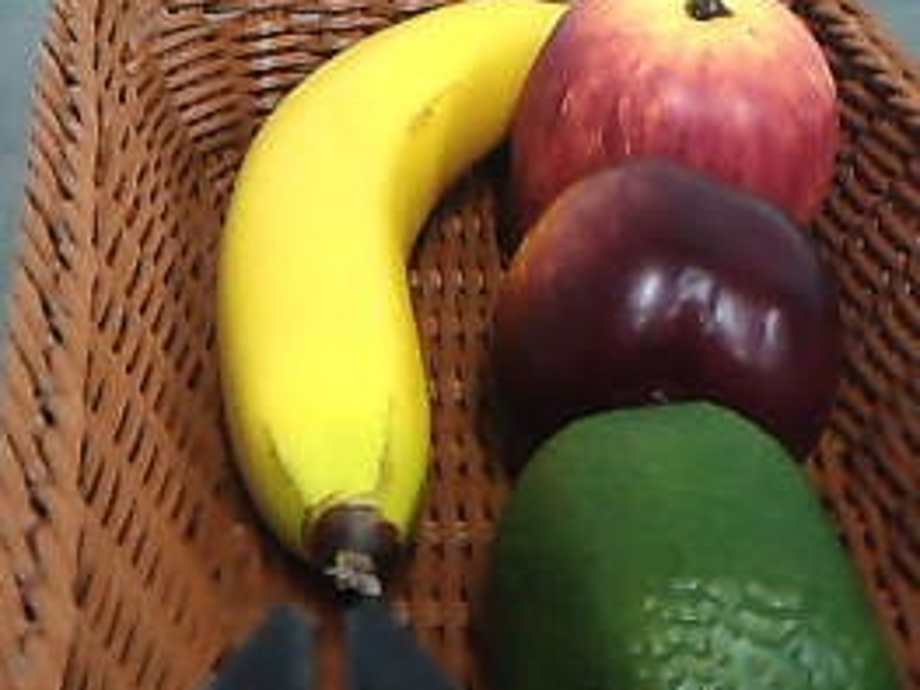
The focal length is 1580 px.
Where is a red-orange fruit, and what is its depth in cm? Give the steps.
Position in the image: (680, 85)
Endpoints: (522, 98), (837, 98)
Size in pixels = 837 - 522 = 315 px
Real size ~ 6.6 cm
Distance = focal length * real size / size in pixels = 1580 * 6.6 / 315 = 33.1 cm
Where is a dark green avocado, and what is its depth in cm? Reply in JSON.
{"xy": [697, 646], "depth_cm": 21.0}
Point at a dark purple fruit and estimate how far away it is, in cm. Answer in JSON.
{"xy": [669, 302], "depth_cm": 27.5}
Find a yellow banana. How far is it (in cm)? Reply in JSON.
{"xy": [341, 250], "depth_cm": 30.0}
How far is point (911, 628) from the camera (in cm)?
28.2
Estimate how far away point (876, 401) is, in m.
0.32
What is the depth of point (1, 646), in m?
0.20
